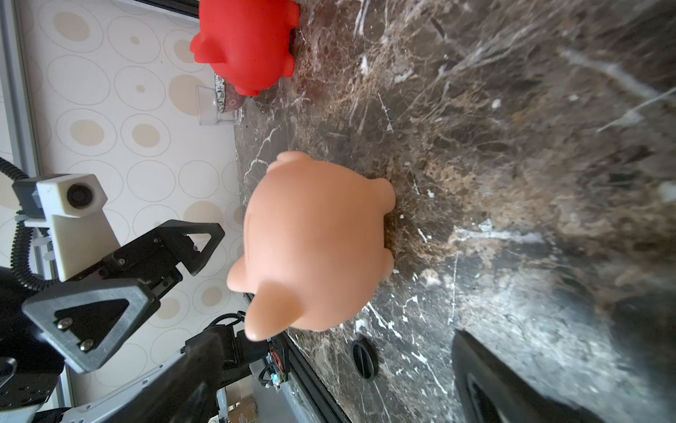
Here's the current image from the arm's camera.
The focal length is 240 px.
[request] Would the red piggy bank at <240, 41> need a longer hook than the peach-pink plastic piggy bank at <315, 262> to pull it in to the camera?
[reply] Yes
[request] A time-of-flight sensor at the camera times light round trips. Which gives the longer round trip: the peach-pink plastic piggy bank at <315, 262> or the red piggy bank at <240, 41>?
[reply] The red piggy bank
